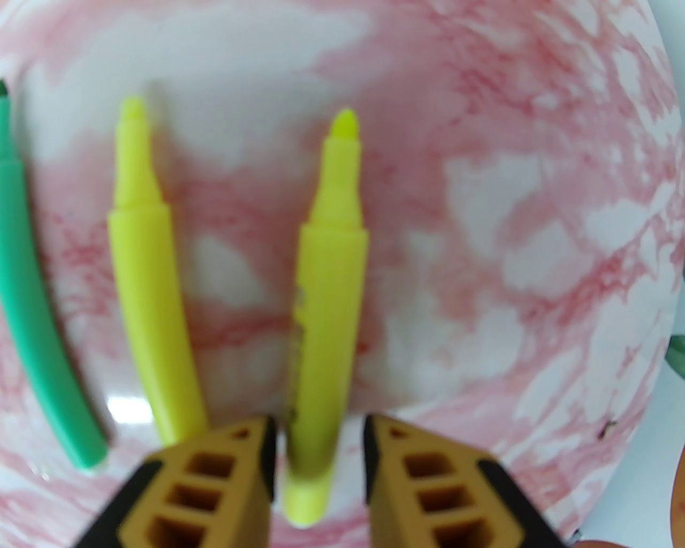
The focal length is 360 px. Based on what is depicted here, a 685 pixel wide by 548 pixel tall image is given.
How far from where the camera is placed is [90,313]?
8.1 centimetres

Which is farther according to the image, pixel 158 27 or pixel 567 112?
pixel 567 112

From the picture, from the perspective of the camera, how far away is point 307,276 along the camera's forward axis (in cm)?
7.6

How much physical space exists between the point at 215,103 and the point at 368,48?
1.59 inches

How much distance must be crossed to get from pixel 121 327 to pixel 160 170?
0.140 ft

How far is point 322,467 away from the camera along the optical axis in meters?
0.083

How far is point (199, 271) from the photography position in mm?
84

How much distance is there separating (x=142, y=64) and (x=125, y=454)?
118 mm

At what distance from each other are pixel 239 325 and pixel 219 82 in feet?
0.197

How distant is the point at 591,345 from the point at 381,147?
0.402ft

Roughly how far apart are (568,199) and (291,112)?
0.093 m

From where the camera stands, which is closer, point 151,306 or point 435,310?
point 151,306

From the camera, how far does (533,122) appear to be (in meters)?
0.089

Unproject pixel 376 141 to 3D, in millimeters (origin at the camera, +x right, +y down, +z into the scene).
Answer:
(13, -29, 84)

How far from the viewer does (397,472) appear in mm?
62

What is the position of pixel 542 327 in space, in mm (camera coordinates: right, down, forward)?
(77, 24, 105)

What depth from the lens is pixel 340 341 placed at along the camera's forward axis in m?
0.077

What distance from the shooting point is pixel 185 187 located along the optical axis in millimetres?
79

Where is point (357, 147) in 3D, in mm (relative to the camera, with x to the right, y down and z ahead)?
(8, -25, 76)

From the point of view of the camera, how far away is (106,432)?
0.291 ft

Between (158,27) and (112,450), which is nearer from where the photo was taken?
(158,27)
